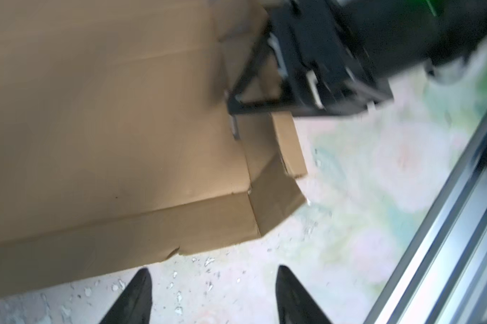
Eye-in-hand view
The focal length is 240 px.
Input: I need to line up with the cardboard at pixel column 103, row 7. How far sideways? Use a full sentence.
Output: The sideways correction needed to align the end effector with the cardboard at pixel column 103, row 7 is 0.128 metres left.
Input: What's the approach distance from the fingertips to the cardboard at pixel column 103, row 7? Use a full sentence.
Output: Along the gripper's pointing direction, the cardboard at pixel column 103, row 7 lies ahead of the fingertips by 0.268 metres.
Input: wrist view, fingers at the cardboard at pixel column 103, row 7, up or down? Use a full sentence.
Output: In the wrist camera frame, the gripper points at the cardboard at pixel column 103, row 7 by going up.
